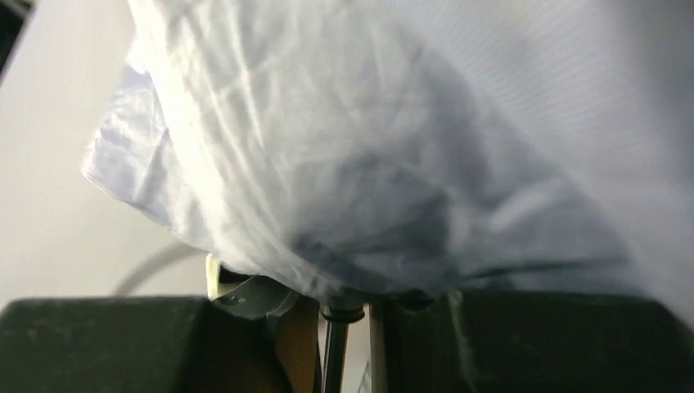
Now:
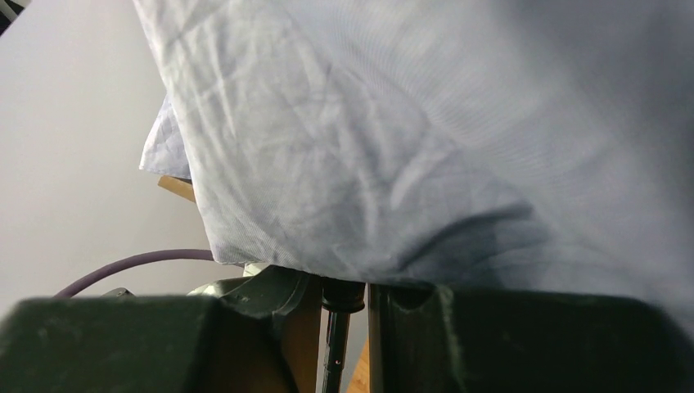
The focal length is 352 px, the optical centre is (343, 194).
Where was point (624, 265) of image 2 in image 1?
out of view
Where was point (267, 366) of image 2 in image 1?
on the gripper
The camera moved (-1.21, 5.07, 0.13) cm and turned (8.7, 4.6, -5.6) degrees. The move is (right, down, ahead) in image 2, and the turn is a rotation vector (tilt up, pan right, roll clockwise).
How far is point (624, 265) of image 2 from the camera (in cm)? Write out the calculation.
Match in image 1: out of view, so can't triangulate
Depth by eye ≈ 6.1 cm
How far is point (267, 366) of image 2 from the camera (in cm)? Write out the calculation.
Match in image 1: it moves with the camera, so can't triangulate
Depth by eye ≈ 5.9 cm
